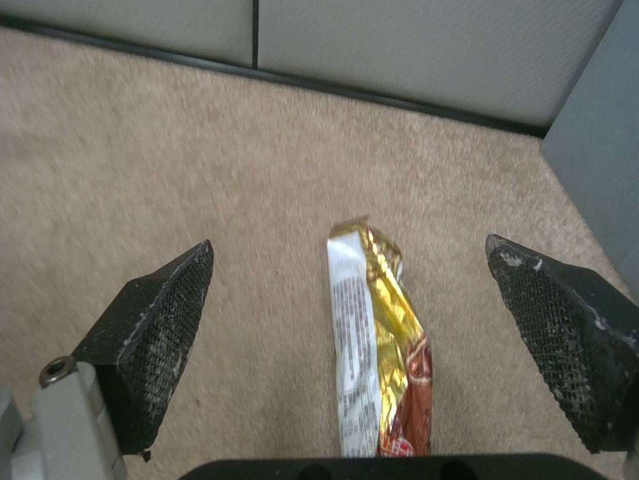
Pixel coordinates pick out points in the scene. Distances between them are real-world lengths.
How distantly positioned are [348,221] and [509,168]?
24.4 cm

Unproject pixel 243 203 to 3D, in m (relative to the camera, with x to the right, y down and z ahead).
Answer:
(-0.070, -0.024, 0.296)

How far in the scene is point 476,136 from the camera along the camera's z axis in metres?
0.43

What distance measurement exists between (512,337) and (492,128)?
26.7 centimetres

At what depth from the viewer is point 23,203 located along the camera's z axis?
25.1 centimetres

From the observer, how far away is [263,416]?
8.05 inches

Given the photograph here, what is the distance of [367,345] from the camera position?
0.707 feet

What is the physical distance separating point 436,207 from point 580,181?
0.652 ft

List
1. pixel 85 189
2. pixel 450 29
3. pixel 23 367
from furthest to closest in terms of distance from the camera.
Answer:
pixel 450 29, pixel 85 189, pixel 23 367

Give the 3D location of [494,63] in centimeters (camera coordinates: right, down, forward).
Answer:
(21.9, -16.6, 40.4)

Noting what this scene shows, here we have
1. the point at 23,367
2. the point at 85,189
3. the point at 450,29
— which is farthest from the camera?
the point at 450,29

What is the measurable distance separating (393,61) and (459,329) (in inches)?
10.36

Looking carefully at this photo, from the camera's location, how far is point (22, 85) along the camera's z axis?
317 millimetres

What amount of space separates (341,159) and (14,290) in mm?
281

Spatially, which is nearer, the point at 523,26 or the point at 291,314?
the point at 291,314

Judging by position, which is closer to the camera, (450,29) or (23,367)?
(23,367)

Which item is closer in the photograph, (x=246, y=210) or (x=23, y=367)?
(x=23, y=367)

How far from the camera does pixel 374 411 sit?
7.66 inches

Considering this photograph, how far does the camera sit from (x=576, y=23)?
37.5cm

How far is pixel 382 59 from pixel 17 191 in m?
0.38

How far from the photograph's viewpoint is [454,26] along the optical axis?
37.3 cm

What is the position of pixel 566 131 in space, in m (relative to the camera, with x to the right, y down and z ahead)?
(0.314, -0.102, 0.409)

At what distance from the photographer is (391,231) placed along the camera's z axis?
1.018ft
